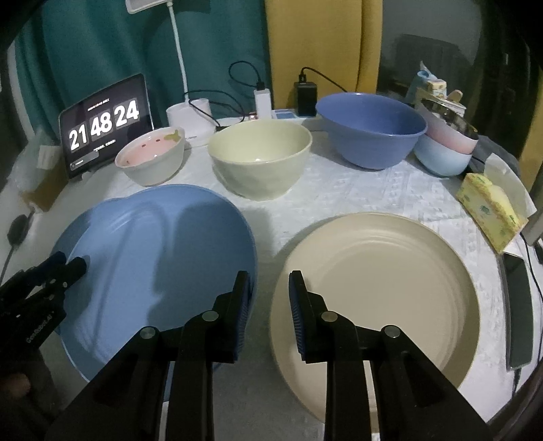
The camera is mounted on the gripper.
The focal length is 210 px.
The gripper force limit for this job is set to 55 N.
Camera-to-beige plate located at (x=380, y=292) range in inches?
6.3

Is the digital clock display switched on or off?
Switched on

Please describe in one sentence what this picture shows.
The picture shows black robotic grippers over a white table holding several bowls, a large beige plate-like dish, a digital clock and various cables.

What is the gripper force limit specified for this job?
55 N

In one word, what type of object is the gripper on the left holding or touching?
Bowl

